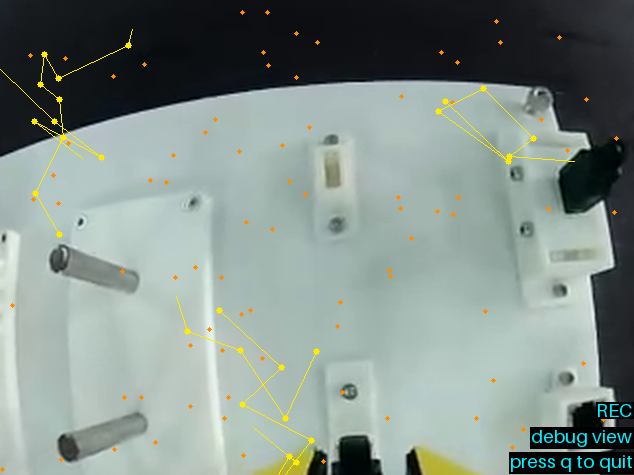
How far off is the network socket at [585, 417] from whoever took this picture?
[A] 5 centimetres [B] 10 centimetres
[B]
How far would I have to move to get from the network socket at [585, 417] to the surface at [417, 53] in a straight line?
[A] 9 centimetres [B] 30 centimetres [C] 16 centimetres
[C]
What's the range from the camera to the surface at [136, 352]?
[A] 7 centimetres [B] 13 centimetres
[B]
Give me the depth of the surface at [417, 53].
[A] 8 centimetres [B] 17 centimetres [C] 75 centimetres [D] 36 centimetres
[B]
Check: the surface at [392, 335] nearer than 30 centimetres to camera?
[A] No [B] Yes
[B]
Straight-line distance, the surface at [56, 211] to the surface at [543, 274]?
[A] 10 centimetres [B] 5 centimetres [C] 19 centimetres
[C]
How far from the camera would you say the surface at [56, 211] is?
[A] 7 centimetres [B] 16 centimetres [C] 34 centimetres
[B]
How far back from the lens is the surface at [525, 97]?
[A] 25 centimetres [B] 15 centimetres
[B]
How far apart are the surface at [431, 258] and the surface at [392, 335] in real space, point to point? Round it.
3 centimetres
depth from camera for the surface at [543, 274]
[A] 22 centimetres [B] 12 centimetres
[B]
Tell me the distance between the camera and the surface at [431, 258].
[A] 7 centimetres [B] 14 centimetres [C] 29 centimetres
[B]
